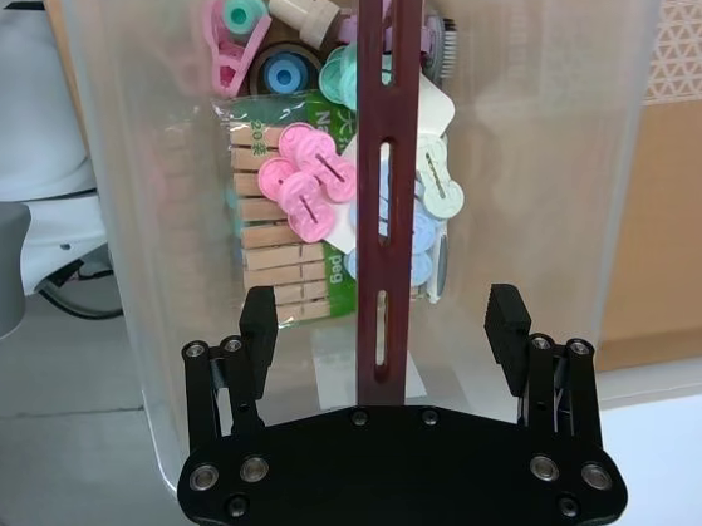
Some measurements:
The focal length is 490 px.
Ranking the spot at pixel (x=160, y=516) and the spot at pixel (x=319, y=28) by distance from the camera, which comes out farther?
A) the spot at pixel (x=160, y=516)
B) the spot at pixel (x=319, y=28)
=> A)
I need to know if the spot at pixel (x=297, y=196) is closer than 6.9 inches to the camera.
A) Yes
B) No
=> B)
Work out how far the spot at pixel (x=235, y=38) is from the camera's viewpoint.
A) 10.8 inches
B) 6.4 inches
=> A)
